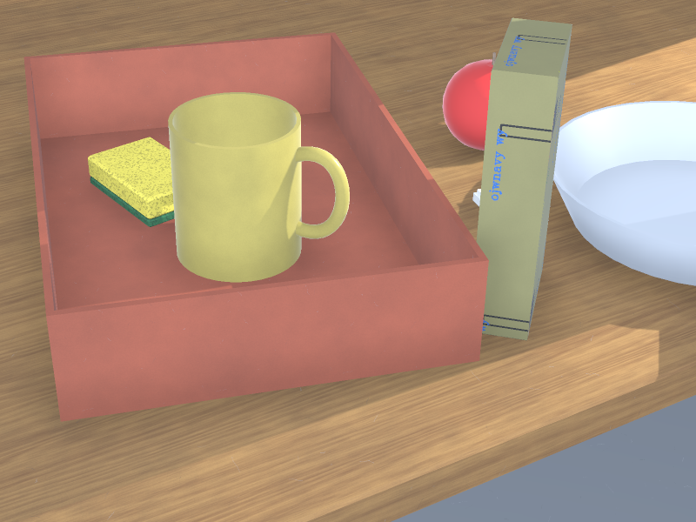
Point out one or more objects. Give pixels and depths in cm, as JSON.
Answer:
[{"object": "mug", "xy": [244, 186], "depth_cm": 79.3}, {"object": "sponge", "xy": [137, 179], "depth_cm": 90.5}]

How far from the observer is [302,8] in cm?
129.8

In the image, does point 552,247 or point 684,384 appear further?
point 552,247

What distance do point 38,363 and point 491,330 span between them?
28.9 centimetres

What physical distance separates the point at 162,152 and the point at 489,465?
388mm

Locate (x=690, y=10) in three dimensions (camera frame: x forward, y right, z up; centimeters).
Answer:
(131.6, 37.3, 27.4)

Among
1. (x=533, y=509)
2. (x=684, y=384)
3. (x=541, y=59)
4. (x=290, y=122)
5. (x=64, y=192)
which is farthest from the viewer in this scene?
(x=533, y=509)

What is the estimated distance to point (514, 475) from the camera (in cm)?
204.4

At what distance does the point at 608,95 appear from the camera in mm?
1118

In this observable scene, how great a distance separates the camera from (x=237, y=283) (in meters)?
0.83

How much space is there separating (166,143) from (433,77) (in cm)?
28.0

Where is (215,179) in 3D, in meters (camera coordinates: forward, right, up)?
(0.791, -0.087, 0.053)

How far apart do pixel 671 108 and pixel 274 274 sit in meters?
0.38

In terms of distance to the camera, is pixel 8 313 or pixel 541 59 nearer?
pixel 541 59

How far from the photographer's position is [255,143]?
0.87 metres

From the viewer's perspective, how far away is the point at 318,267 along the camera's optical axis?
0.85 metres

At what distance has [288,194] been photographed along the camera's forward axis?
2.682 feet

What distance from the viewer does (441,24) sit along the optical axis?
1264mm
